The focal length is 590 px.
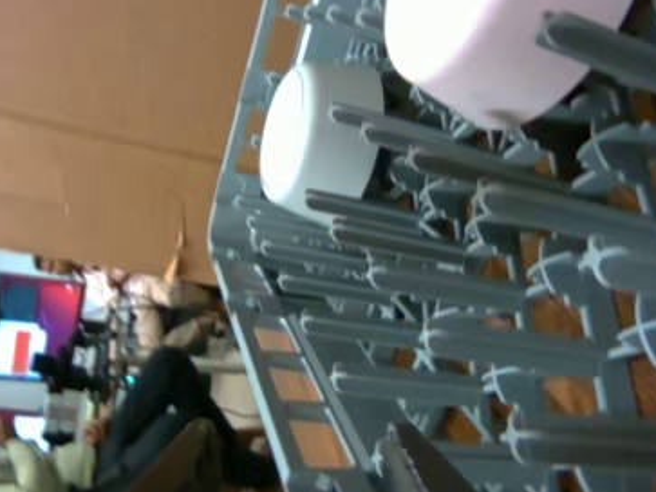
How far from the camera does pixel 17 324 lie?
3.091 metres

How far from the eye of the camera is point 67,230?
614mm

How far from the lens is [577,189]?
0.256 meters

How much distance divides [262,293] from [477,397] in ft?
0.637

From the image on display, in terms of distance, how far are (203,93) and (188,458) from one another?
553 millimetres

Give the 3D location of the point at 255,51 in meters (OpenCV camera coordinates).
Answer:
(-0.063, -0.168, 0.501)

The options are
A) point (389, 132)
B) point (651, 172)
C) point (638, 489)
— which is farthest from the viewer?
point (389, 132)

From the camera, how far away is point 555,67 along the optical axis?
8.52 inches

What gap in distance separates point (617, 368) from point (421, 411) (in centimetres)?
13.8

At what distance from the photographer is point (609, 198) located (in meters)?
0.251

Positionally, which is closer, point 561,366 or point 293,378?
point 561,366

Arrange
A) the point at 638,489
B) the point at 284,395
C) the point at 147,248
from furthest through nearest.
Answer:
the point at 147,248
the point at 284,395
the point at 638,489

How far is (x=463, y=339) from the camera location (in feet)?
0.692

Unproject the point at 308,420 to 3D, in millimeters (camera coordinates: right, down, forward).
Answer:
(-12, 98, 332)

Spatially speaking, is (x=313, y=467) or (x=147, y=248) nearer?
(x=313, y=467)

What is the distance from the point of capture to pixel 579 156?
0.235 metres

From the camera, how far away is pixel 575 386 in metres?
0.257

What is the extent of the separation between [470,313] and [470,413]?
0.189 feet

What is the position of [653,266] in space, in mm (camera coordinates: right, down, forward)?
(77, 5, 143)

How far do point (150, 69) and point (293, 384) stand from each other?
1.210ft

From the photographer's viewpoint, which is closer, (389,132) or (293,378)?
(389,132)

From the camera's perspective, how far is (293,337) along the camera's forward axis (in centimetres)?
39.2

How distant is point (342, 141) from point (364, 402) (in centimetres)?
15.6
